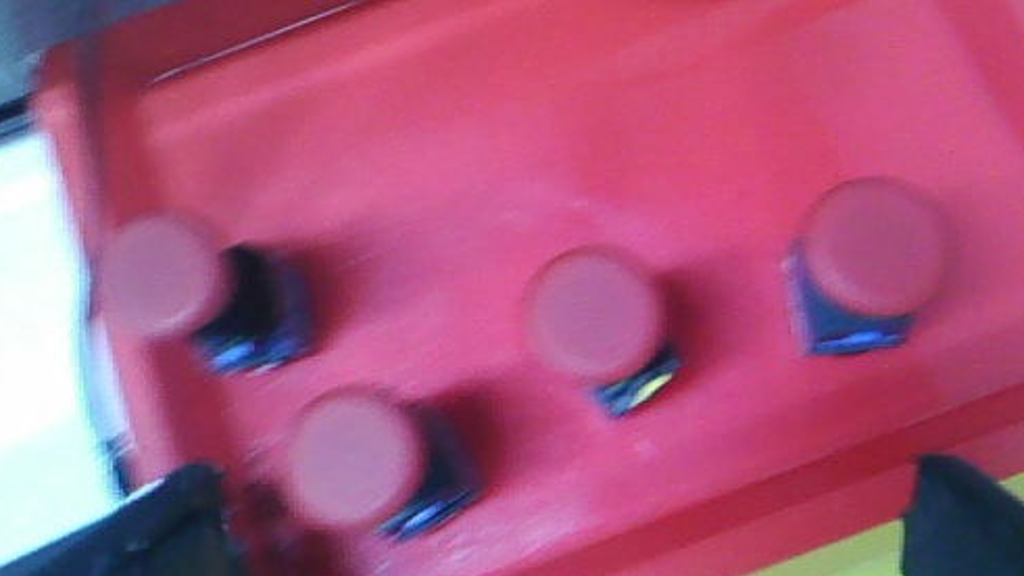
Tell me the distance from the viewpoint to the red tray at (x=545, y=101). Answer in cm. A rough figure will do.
37 cm
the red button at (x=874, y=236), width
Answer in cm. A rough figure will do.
4 cm
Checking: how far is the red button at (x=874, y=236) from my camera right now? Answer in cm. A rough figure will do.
27 cm
